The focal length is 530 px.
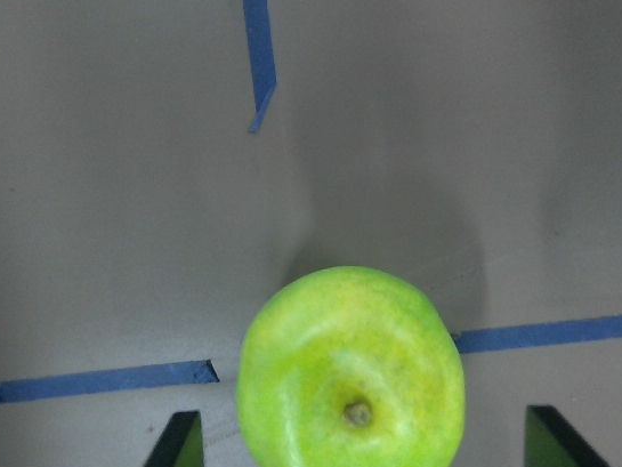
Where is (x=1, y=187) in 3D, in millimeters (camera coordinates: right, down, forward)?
(-134, -20, 231)

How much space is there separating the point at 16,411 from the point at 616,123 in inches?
11.35

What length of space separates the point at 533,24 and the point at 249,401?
181mm

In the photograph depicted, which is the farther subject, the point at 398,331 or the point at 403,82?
the point at 403,82

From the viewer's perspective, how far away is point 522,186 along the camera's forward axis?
0.713ft

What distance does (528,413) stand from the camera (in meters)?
0.143

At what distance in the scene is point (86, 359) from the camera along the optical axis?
0.780 ft

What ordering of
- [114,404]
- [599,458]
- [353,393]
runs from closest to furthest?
1. [599,458]
2. [353,393]
3. [114,404]

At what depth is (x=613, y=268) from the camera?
21.9 centimetres

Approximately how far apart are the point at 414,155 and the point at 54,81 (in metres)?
0.154

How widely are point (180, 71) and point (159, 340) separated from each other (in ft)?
0.381

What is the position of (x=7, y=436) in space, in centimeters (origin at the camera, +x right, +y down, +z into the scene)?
(-13.9, 9.3, 24.5)

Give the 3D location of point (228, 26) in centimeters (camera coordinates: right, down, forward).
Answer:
(-3.4, -8.5, 21.7)

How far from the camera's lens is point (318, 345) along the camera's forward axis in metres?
0.176

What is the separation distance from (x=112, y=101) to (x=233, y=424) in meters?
0.150

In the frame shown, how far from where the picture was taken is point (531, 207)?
0.218 m

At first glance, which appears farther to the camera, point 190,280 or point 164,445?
point 190,280

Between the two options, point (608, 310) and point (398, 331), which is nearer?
point (398, 331)

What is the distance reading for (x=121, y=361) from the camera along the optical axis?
0.237 meters

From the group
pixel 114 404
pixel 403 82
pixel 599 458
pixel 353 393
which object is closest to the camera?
pixel 599 458

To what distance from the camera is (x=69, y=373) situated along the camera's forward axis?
0.239 meters

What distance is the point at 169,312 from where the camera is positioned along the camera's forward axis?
0.233 meters

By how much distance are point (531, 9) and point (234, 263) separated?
15.9 centimetres
